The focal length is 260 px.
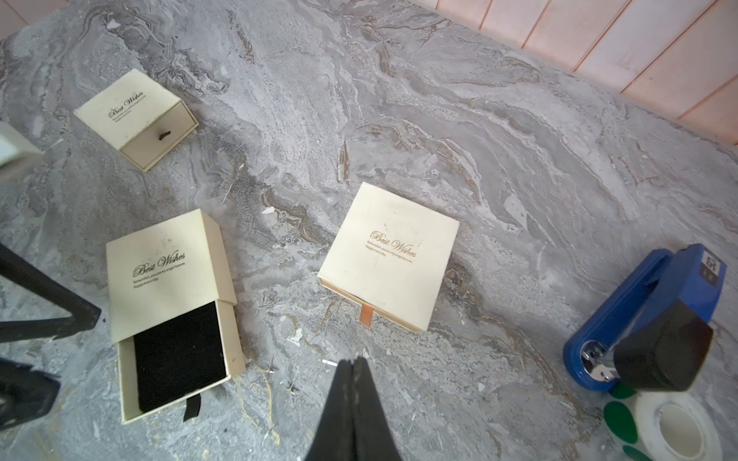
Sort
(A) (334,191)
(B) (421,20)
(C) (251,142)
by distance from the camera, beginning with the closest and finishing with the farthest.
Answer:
(A) (334,191), (C) (251,142), (B) (421,20)

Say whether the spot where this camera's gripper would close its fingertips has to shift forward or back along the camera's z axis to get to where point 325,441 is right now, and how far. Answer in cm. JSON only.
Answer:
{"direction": "back", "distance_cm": 3.5}

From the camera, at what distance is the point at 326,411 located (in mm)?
70

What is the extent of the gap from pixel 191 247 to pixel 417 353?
207 millimetres

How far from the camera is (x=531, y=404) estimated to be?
8.10 inches

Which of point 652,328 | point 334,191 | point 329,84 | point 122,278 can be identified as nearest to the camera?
point 652,328

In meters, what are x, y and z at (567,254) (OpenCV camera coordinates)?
(0.209, 0.025, 0.252)

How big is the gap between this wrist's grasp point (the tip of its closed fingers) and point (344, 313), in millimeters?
137

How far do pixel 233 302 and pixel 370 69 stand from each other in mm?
313

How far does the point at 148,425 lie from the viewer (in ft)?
0.653

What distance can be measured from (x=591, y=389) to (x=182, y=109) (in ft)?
1.503

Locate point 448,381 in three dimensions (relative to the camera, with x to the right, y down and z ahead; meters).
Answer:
(0.077, 0.118, 0.211)

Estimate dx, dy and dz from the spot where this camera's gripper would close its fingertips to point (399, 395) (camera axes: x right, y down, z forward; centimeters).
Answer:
(3.6, 7.5, 11.2)

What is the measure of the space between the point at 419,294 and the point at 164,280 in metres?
0.202

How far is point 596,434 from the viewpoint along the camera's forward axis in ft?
0.653

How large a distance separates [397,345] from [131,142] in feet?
1.036

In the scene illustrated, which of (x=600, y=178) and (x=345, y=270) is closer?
(x=345, y=270)

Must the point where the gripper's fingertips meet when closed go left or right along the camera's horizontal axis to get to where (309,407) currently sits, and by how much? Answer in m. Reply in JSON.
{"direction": "left", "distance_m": 0.036}

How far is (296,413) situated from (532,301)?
8.80 inches

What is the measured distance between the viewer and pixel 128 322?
193 mm

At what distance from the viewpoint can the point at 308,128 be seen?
0.309 metres

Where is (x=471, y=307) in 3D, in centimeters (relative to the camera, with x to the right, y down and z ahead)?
(10.6, 6.7, 23.3)

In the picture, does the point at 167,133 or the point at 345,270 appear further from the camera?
the point at 167,133

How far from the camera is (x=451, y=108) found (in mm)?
322

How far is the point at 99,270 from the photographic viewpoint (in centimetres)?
24.5

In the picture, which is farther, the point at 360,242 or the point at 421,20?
the point at 421,20

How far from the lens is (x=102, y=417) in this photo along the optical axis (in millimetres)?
201
